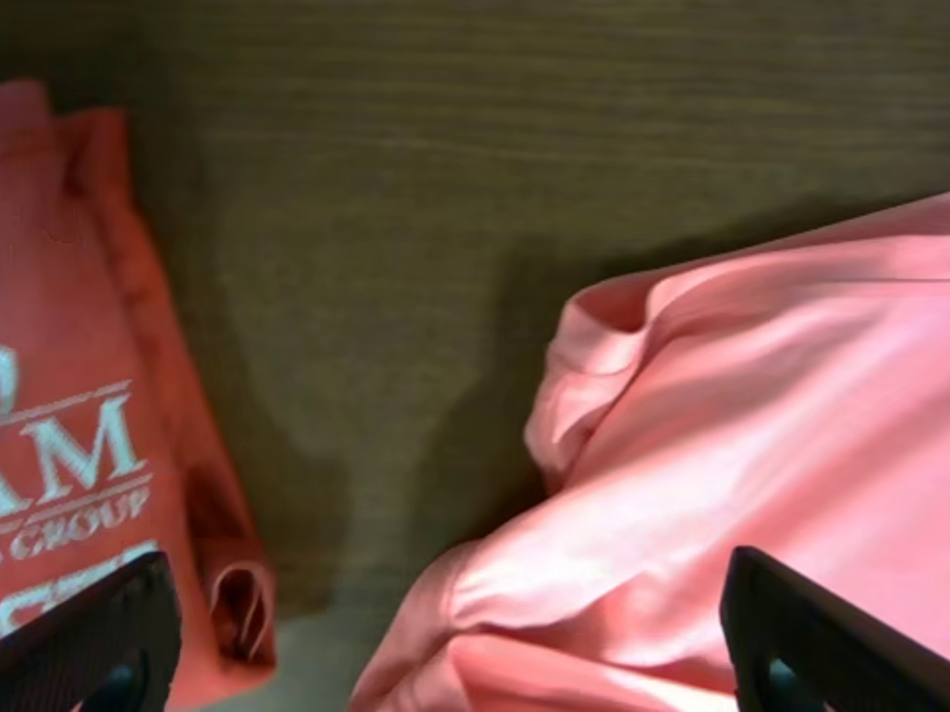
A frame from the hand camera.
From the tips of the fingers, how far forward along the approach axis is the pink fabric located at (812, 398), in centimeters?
11.1 cm.
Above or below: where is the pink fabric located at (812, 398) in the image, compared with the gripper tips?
Above.
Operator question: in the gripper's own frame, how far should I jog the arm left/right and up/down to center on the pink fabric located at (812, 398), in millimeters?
Right 117 mm, then down 31 mm.
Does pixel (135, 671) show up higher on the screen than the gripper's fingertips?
No.
